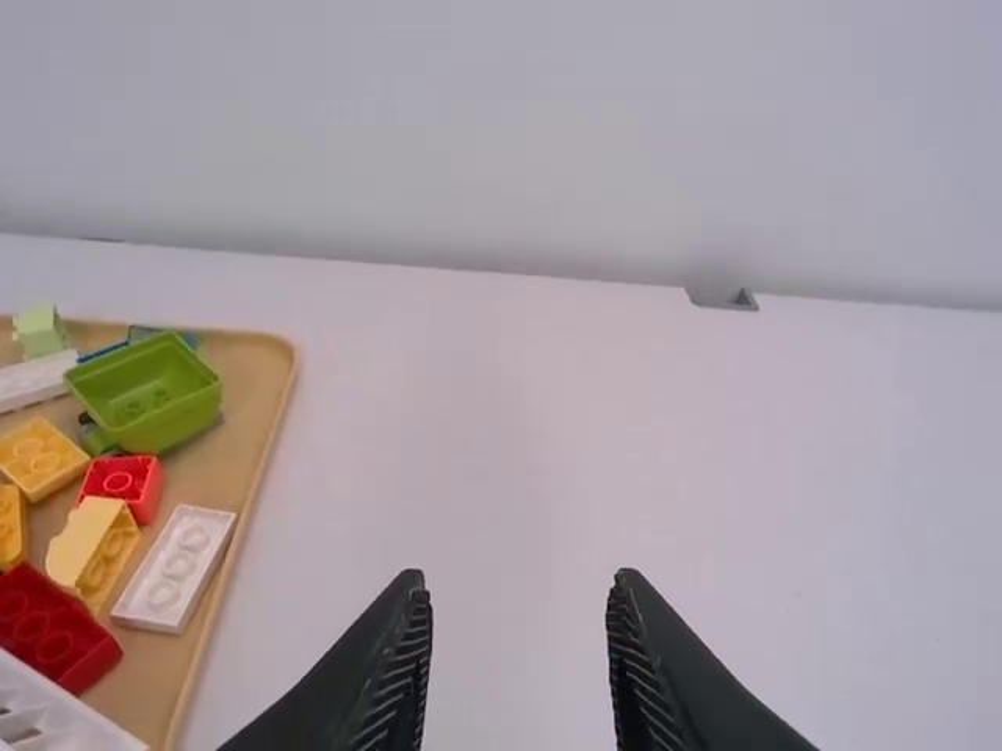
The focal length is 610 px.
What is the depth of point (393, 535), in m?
0.35
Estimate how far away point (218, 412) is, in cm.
38.6
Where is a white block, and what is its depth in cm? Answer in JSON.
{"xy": [176, 570], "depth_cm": 30.7}
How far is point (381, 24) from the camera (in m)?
0.45
